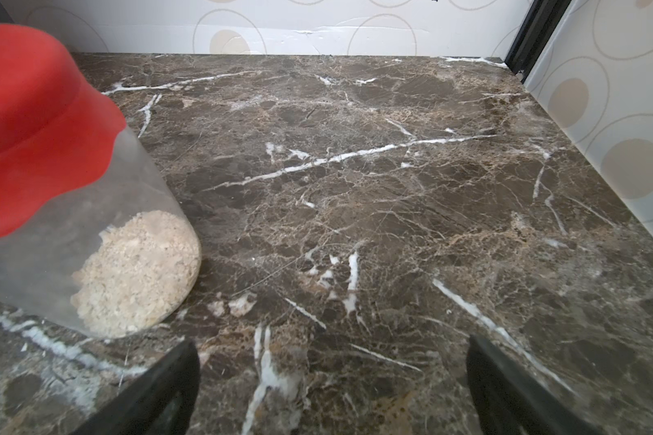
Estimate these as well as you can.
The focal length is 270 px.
Input: Is the oatmeal jar located right of the jaws in this frame?
Output: no
Input: For the red lid to reach the oatmeal jar, which vertical direction in the image does it need to move?
Output: down
Input: Along the image's horizontal axis, which side of the jaws does the red lid fall on?
Output: left
